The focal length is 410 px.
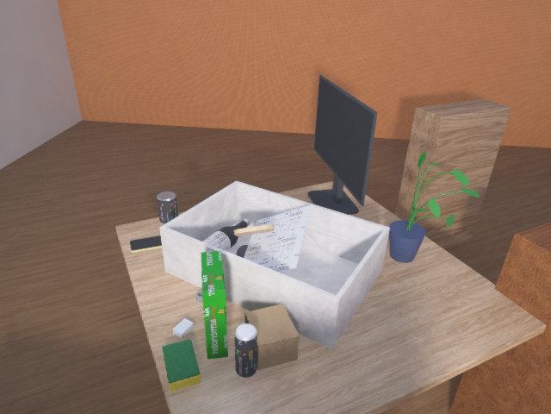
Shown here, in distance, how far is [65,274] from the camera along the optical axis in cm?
233.8

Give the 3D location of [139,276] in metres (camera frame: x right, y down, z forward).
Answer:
(-0.440, 0.223, 1.337)

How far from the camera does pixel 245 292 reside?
119.0cm

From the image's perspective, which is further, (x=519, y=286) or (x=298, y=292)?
(x=519, y=286)

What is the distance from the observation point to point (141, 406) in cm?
164.5

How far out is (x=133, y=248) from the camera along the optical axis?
1.45m

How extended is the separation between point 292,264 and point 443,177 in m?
1.48

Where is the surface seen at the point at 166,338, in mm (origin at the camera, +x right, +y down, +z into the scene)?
(-293, 353, 1115)

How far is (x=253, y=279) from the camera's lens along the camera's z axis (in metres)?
1.15

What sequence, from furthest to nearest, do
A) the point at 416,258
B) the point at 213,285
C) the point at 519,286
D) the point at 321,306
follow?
the point at 416,258, the point at 519,286, the point at 321,306, the point at 213,285

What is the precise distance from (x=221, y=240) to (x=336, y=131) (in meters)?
0.65

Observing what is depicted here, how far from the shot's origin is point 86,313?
2.08m

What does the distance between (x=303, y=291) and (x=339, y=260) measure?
1.304ft

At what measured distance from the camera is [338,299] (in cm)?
101.6

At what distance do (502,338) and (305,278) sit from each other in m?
0.58

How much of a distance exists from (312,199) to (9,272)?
70.50 inches

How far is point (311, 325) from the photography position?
1102mm

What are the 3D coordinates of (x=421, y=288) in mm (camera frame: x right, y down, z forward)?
(465, 259, 1322)

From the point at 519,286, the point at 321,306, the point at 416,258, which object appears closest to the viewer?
the point at 321,306

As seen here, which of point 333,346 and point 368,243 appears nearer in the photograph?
point 333,346

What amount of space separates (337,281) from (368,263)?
0.18 m

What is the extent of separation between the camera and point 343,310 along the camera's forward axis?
1079 millimetres

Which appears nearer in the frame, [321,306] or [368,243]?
[321,306]
